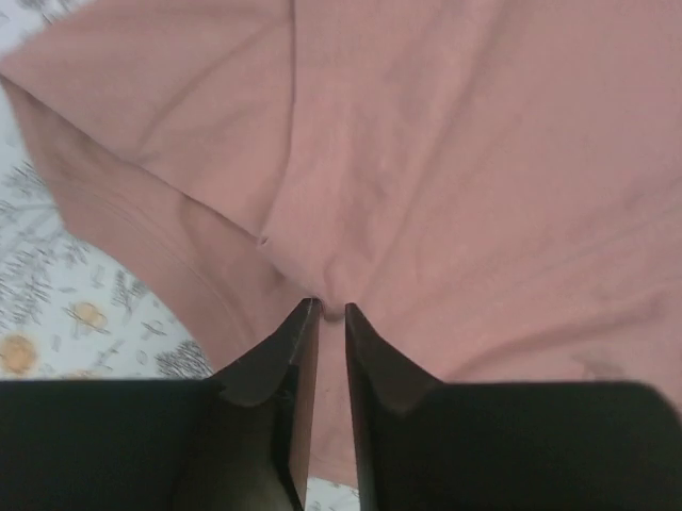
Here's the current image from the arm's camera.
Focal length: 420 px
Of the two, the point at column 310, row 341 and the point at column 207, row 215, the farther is the point at column 207, row 215.
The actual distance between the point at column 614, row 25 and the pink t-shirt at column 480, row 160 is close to 91 mm.
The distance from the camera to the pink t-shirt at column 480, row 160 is 212 mm.
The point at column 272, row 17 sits 193 mm from the camera.
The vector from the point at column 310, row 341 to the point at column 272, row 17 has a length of 157 mm.
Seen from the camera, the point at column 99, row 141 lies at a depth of 198 mm.
